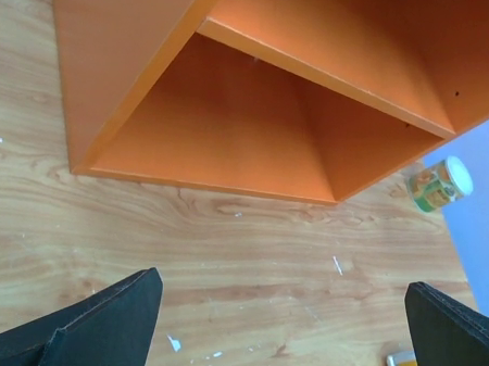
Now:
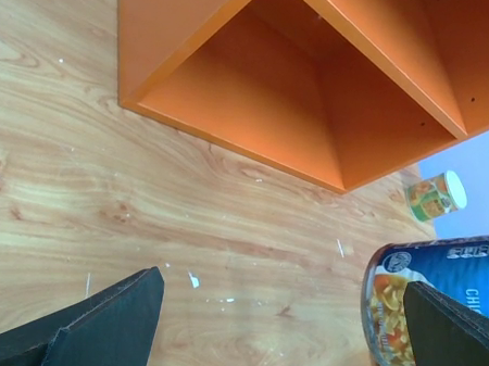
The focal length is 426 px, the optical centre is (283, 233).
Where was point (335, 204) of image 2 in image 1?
[327, 219]
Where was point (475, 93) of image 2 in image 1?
[459, 87]
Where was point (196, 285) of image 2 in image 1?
[177, 347]
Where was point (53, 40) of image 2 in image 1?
out of view
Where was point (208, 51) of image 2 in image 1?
[165, 88]
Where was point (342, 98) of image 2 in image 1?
[322, 103]
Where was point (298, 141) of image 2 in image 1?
[278, 162]
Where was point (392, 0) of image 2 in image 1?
[350, 5]
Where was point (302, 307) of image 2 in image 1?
[300, 341]
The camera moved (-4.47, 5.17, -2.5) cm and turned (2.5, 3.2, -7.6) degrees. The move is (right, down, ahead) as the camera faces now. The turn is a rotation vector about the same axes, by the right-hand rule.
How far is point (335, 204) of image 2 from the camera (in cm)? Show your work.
In image 1: (327, 219)
Lens distortion: small
Corrected for the turn = (327, 219) rotated by (-2.5, -3.2, 7.6) degrees = (303, 242)
Parallax in y = 242 − 204 = 38 px
Pixels from centre = 242 − 233 = 9 px
Depth = (focal length × move down − pixels from centre × move ahead) ÷ parallax = (426 × 5.17 − 9 × (-2.5)) ÷ 38 = (2202.42 − (-22.5)) ÷ 38 = 2224.92 ÷ 38 = 58.6 cm
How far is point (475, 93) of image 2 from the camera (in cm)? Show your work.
In image 1: (459, 87)
Lens distortion: small
Corrected for the turn = (459, 87) rotated by (-2.5, -3.2, 7.6) degrees = (446, 132)
Parallax in y = 132 − 93 = 39 px
Pixels from centre = 132 − 233 = -101 px
Depth = (focal length × move down − pixels from centre × move ahead) ÷ parallax = (426 × 5.17 − (-101) × (-2.5)) ÷ 39 = (2202.42 − 252.5) ÷ 39 = 1949.92 ÷ 39 = 50.0 cm
